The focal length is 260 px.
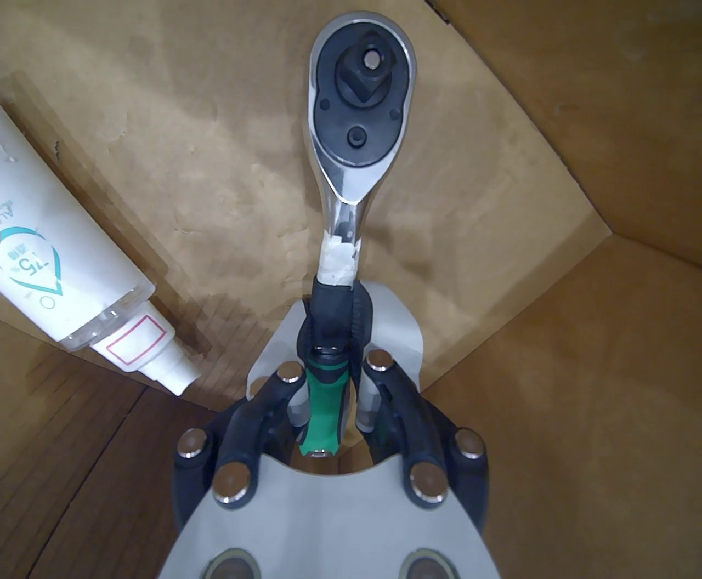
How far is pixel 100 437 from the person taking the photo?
0.122 metres

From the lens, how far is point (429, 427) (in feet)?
0.222

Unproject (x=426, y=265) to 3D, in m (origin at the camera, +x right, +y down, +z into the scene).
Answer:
(0.038, -0.011, 0.118)

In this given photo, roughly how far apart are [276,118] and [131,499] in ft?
0.563

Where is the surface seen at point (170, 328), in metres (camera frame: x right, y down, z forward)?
(-0.075, 0.016, 0.114)

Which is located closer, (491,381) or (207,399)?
(491,381)

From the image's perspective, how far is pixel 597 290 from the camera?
0.356ft

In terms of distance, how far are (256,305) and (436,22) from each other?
0.126 m

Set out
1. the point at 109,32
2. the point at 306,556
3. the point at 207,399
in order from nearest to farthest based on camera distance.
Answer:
the point at 306,556 < the point at 109,32 < the point at 207,399

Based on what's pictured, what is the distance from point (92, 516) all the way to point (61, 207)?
124 mm

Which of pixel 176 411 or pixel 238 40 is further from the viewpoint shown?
pixel 176 411

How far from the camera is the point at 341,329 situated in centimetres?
10.8

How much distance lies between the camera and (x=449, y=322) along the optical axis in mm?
136

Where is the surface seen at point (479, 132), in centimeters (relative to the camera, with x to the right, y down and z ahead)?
(4.8, -5.7, 8.9)

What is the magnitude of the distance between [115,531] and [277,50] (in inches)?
7.60

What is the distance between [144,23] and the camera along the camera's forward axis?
0.071 metres

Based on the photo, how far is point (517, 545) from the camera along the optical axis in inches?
3.40

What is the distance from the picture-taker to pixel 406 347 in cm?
9.0

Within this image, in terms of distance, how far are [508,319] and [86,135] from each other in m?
0.198

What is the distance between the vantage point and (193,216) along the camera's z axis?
104 mm

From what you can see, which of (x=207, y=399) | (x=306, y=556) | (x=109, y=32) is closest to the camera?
(x=306, y=556)

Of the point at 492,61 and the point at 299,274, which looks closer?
the point at 492,61

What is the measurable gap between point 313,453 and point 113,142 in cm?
16.1
